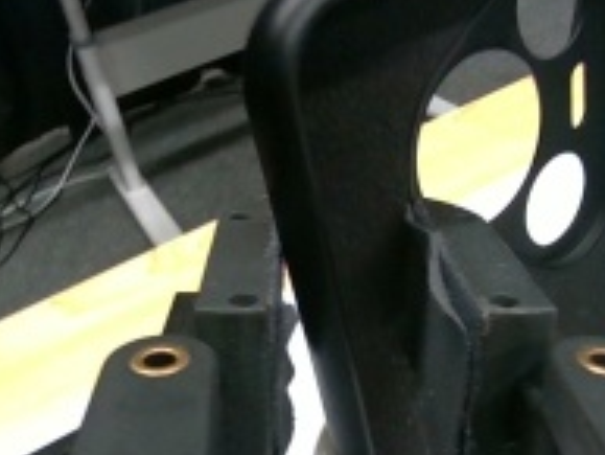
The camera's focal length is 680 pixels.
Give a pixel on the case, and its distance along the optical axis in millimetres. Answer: column 374, row 205, 94 millimetres
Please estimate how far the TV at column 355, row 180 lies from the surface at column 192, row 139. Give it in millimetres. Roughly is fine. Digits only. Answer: TV not visible
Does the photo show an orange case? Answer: no
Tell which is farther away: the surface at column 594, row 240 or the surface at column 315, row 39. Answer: surface at column 594, row 240
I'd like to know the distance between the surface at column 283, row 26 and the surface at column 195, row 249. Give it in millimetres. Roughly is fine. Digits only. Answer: 283
